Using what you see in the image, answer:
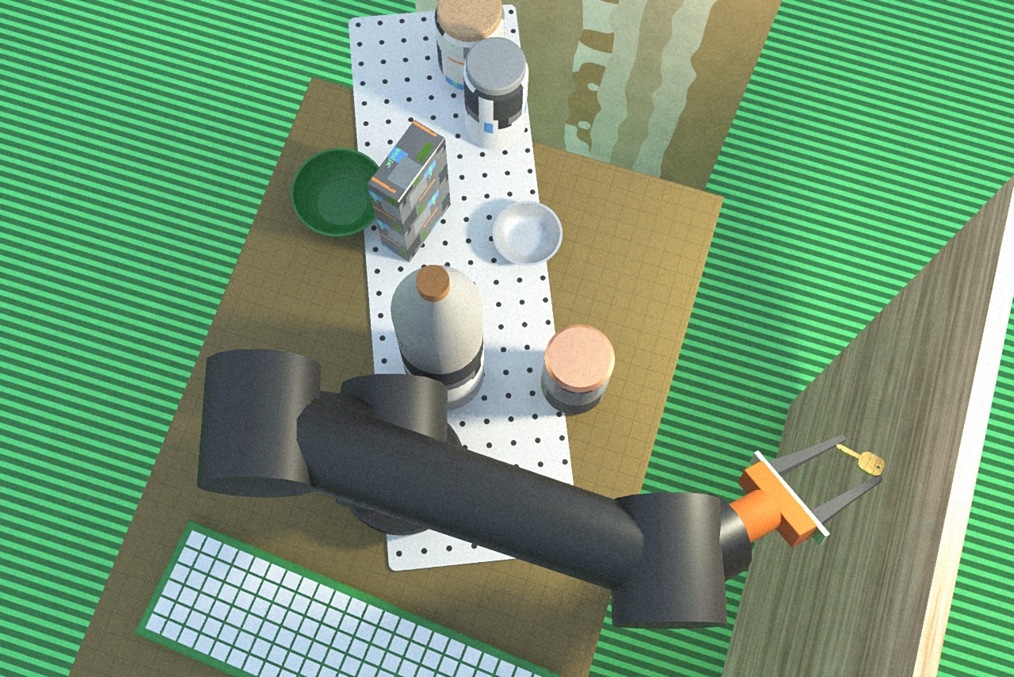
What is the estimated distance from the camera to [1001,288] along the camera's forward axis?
118.1 centimetres

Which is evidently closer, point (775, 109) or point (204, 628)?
point (204, 628)

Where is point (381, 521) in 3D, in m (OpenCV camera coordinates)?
(-0.134, 0.195, 1.290)

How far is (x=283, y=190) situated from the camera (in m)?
1.443

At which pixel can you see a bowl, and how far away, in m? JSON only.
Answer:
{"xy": [334, 192], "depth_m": 1.435}

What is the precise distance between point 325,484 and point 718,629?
1.130 metres

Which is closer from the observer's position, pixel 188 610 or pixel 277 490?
pixel 277 490

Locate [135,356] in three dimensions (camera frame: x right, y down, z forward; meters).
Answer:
(-0.665, 0.032, 2.161)

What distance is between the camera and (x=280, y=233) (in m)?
1.426

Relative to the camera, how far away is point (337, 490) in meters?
1.097

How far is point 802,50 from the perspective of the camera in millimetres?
2359

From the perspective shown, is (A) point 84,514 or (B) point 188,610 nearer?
(B) point 188,610

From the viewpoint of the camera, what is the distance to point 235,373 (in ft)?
3.546

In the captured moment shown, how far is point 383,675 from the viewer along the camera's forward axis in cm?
126.4

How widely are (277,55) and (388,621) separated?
1396 millimetres

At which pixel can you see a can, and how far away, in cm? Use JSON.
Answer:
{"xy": [577, 369], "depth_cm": 126.5}

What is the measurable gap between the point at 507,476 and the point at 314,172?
19.95 inches

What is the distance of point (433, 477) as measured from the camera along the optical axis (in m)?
1.092

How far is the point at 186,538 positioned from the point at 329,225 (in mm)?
392
